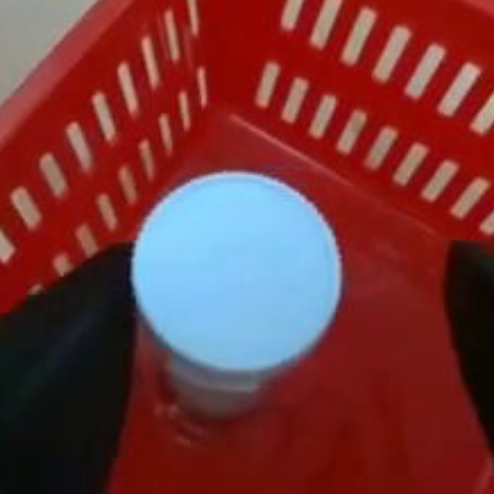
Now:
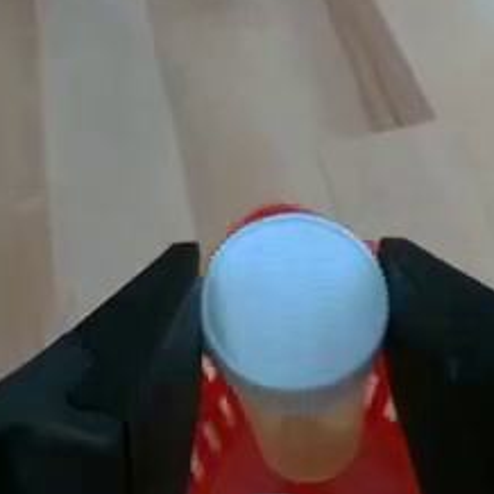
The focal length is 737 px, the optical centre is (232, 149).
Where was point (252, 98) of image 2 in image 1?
out of view
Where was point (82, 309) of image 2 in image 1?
out of view
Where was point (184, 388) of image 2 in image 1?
on the gripper
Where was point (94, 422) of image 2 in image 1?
on the gripper
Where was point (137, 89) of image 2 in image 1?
out of view
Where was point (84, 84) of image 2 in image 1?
out of view
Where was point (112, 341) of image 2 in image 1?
on the gripper
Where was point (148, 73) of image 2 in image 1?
out of view
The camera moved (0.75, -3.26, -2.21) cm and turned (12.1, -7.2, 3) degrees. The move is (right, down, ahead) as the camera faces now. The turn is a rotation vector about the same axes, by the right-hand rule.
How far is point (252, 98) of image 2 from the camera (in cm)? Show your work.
Same point in image 1: out of view, so can't triangulate
Depth by eye ~ 25.8 cm
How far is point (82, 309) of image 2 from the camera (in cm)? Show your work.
Same point in image 1: out of view, so can't triangulate
Depth by eye ~ 21.0 cm
